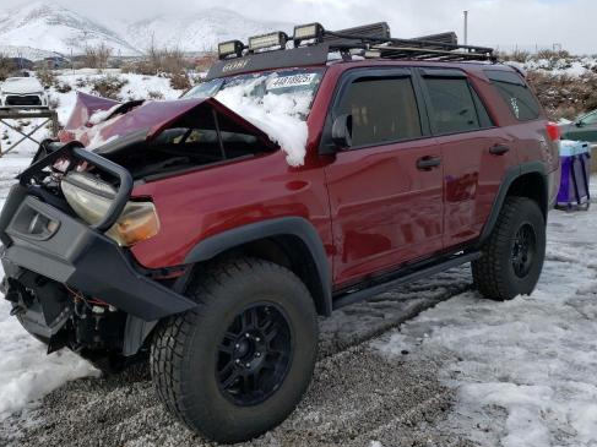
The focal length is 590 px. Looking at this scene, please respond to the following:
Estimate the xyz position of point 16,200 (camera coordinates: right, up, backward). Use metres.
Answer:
(-1.33, 0.11, -2.73)

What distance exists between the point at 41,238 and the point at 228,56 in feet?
7.59

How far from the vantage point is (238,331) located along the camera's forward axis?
8.67 feet

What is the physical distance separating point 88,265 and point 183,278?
0.41 m

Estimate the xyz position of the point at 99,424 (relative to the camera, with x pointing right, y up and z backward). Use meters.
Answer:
(-0.97, -0.98, -2.84)

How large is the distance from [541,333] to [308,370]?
1.82m

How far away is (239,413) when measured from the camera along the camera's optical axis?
8.51 ft

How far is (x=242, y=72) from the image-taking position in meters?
3.94

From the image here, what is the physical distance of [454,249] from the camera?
402cm

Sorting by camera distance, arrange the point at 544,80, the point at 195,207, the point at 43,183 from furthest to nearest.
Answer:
the point at 544,80 > the point at 43,183 > the point at 195,207

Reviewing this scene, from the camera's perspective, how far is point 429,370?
3.37 meters

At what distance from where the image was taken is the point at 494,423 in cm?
279

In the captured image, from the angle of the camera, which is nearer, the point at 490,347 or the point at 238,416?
the point at 238,416

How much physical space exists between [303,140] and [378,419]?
1.42 meters

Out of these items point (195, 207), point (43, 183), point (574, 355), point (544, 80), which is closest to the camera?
point (195, 207)

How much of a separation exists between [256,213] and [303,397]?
105 centimetres

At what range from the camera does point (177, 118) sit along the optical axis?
99.4 inches

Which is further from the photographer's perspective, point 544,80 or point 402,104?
point 544,80

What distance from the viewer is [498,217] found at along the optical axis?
4364mm

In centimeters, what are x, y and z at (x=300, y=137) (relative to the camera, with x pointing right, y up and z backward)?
(1, 43, -295)

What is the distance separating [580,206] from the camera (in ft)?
28.4

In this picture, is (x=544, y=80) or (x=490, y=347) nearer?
(x=490, y=347)

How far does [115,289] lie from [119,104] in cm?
147
